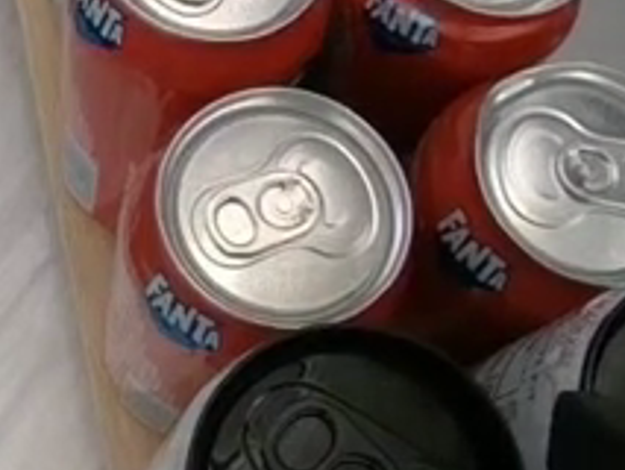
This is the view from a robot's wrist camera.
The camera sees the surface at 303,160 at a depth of 0.204 metres.
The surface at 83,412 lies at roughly 0.332 metres from the camera.
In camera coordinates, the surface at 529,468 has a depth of 0.166 metres.
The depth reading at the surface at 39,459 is 0.322 metres.
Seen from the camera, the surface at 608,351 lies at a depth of 0.173 metres.
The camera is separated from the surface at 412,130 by 0.256 metres.
